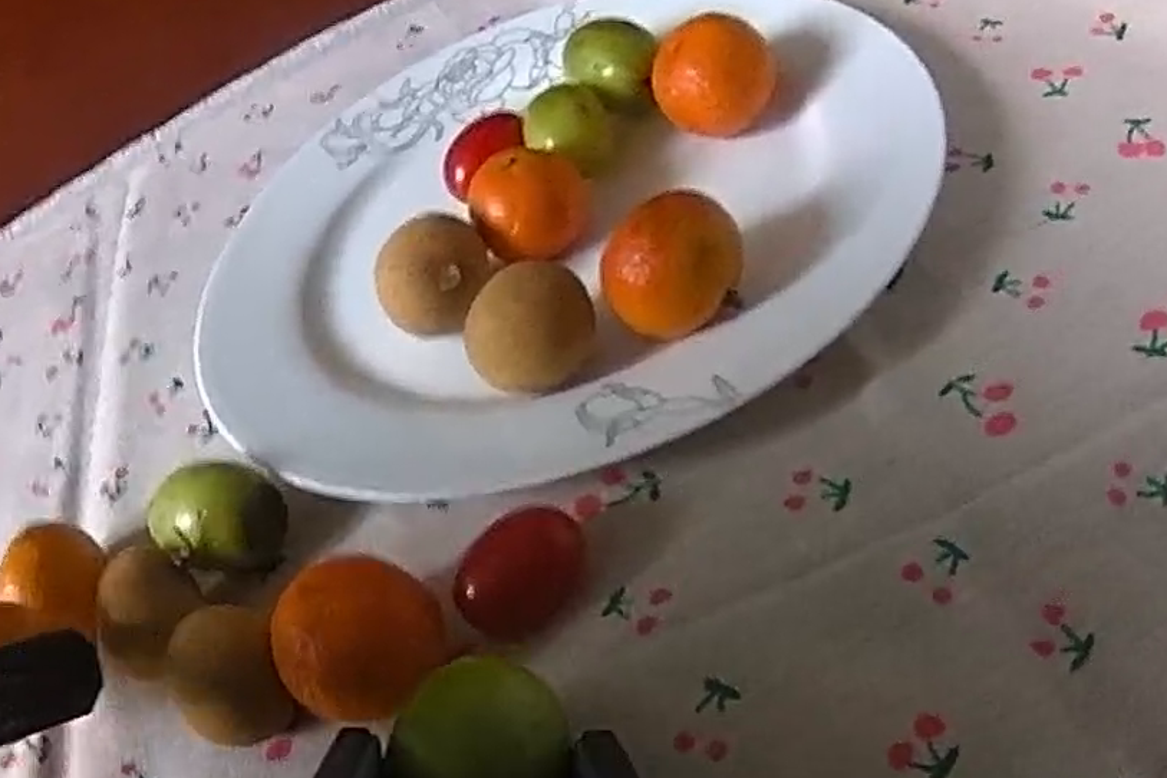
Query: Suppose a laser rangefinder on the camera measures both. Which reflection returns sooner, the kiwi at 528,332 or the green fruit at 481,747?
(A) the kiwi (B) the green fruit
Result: (B)
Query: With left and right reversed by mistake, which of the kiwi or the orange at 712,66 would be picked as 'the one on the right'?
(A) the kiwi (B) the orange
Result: (A)
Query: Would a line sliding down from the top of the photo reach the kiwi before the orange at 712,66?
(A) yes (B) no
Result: (B)
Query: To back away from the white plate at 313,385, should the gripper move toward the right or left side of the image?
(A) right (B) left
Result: (A)
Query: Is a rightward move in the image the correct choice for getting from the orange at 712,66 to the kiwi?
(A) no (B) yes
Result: (A)
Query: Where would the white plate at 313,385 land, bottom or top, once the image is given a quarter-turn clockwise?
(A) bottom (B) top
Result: (B)
